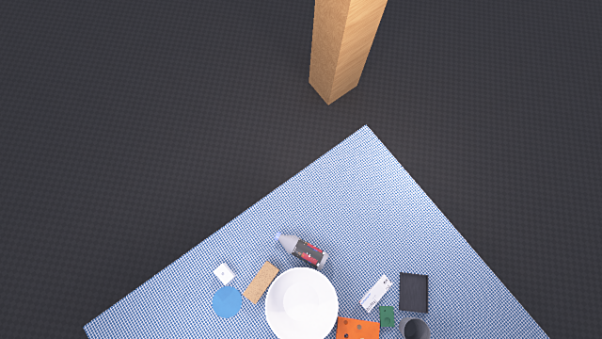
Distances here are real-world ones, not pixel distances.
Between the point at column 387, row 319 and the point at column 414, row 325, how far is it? 96 mm
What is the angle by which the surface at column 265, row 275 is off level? 0 deg
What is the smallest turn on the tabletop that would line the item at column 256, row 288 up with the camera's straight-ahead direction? 32 deg
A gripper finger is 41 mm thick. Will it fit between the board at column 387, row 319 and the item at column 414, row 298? no
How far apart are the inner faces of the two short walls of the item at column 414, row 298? 119 mm
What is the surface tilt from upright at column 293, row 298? 90 deg
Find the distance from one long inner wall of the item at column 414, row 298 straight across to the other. 91 mm
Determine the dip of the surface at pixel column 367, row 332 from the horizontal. 1 deg
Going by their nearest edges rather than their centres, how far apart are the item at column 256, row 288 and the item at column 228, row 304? 12 mm
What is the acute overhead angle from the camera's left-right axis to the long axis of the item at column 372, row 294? 43 deg
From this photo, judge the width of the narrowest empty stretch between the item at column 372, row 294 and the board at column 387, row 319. 17 mm
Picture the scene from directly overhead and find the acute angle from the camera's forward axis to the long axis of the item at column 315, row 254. 65 deg
